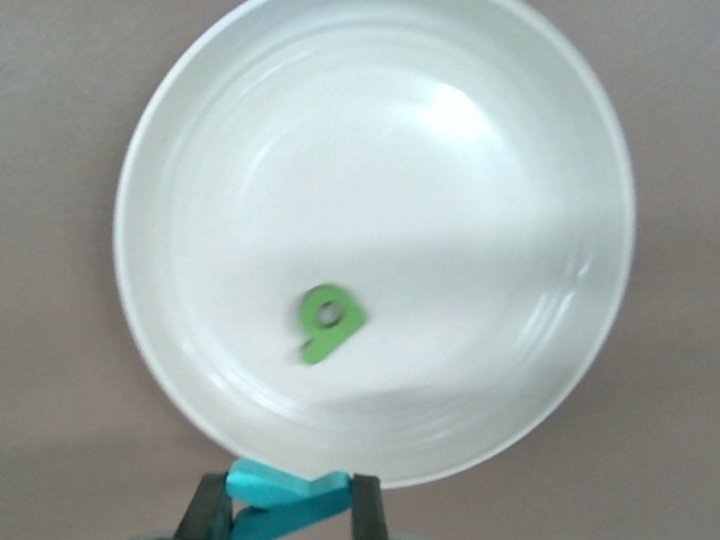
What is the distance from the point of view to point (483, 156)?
0.789 ft

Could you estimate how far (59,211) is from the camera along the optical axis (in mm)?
226

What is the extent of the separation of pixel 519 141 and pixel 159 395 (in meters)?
0.18

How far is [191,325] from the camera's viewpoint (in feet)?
0.75

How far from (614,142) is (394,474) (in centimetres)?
15.9

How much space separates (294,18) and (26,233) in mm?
132

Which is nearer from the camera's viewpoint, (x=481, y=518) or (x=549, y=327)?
(x=549, y=327)

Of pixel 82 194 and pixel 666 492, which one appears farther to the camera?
pixel 666 492

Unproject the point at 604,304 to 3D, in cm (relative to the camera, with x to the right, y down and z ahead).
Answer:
(10.0, 1.4, 24.3)

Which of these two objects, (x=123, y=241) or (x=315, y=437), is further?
(x=315, y=437)

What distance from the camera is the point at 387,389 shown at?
0.25m

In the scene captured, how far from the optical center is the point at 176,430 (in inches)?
9.76

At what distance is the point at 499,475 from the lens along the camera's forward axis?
275 millimetres

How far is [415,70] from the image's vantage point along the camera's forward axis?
229 mm

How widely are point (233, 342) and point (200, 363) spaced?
1.6 centimetres

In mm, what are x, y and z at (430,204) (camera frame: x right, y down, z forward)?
(28, -26, 242)

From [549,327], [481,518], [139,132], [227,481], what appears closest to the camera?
[227,481]

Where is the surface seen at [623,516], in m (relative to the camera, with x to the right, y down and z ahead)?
(0.131, 0.122, 0.289)

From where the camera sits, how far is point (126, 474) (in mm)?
248

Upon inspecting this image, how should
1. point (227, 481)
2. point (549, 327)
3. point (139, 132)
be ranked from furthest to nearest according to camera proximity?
point (549, 327) > point (139, 132) > point (227, 481)

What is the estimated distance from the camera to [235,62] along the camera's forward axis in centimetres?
21.2

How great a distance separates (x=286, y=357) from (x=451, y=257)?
8.1cm

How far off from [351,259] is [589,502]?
17.0 cm
